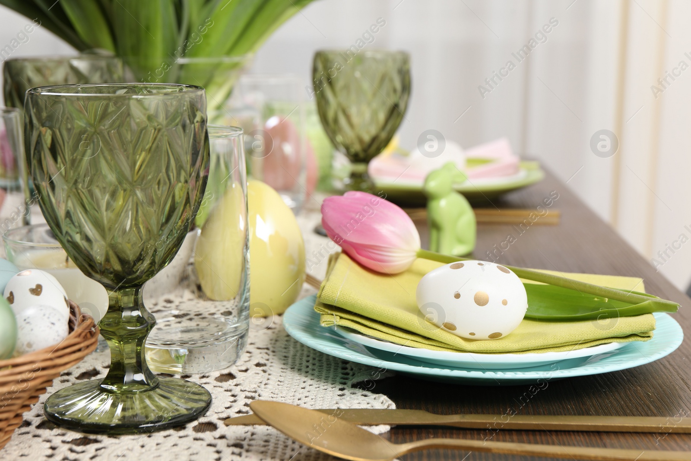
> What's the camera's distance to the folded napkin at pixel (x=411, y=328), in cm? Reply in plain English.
The camera depth at the folded napkin at pixel (x=411, y=328) is 56.4cm.
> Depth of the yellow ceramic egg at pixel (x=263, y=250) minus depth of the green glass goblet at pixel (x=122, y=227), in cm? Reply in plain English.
How much farther the yellow ceramic egg at pixel (x=263, y=250) is than the green glass goblet at pixel (x=122, y=227) from the camera: 17.5cm.
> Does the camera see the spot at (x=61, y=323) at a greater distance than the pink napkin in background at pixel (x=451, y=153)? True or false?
false
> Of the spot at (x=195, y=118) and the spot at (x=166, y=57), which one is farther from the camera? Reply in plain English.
Of the spot at (x=166, y=57) and the spot at (x=195, y=118), the one farther from the camera is the spot at (x=166, y=57).
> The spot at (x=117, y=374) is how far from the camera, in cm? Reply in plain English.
Seen from the camera, the spot at (x=117, y=374) lies at a depth of 54.1cm.
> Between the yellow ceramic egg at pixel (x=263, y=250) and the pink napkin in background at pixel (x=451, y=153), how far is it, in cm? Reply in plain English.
The 3D distance between the pink napkin in background at pixel (x=451, y=153) and the yellow ceramic egg at pixel (x=263, y=250) comes to 38.4cm.
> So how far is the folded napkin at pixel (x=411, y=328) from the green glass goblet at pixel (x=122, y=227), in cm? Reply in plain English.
distance from the folded napkin at pixel (x=411, y=328) to the green glass goblet at pixel (x=122, y=227) is roughly 16.3cm
